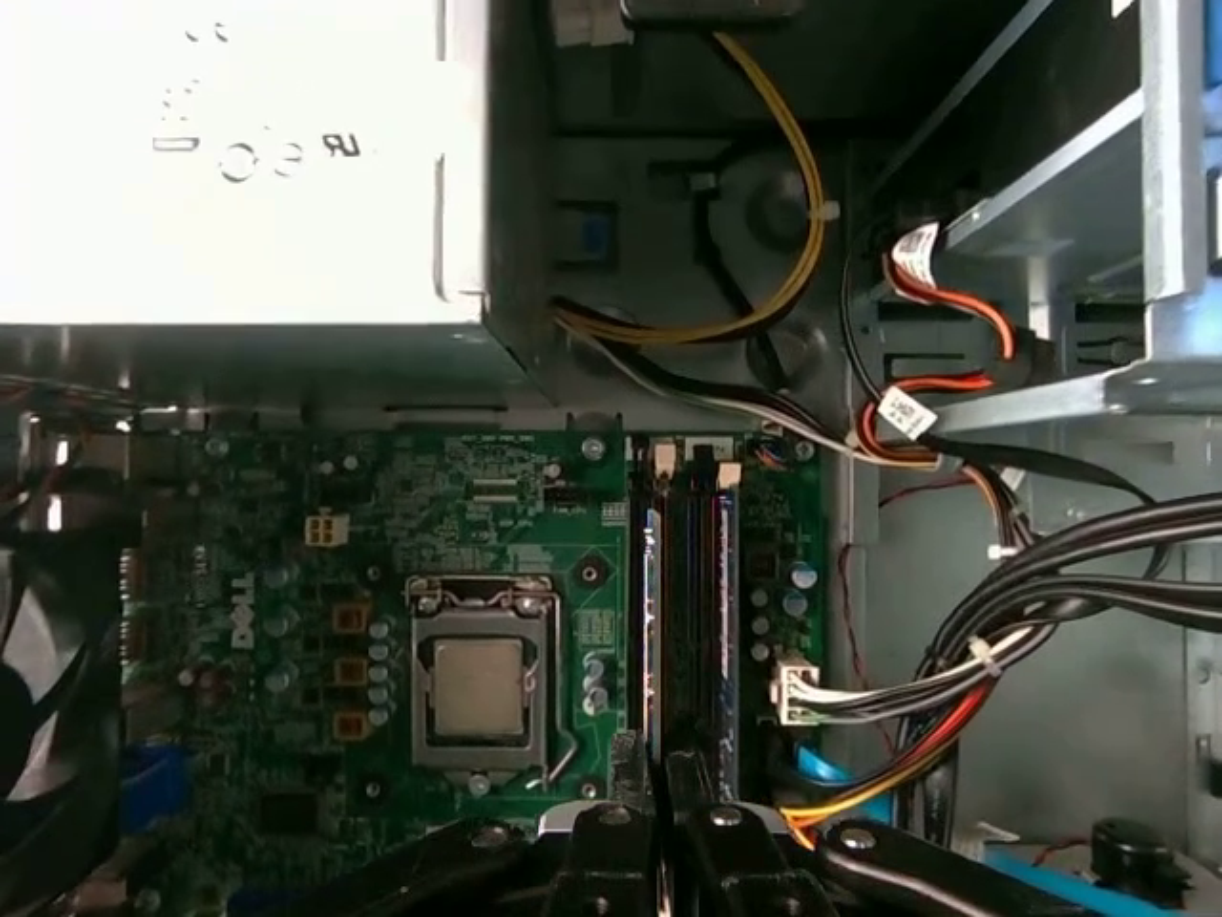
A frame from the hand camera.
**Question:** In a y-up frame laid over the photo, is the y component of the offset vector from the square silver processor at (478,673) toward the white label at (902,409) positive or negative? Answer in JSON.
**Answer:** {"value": "positive"}

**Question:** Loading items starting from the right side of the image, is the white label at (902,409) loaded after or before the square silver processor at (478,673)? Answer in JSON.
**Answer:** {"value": "before"}

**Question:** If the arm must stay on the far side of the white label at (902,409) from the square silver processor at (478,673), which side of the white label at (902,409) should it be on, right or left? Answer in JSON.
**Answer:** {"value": "right"}

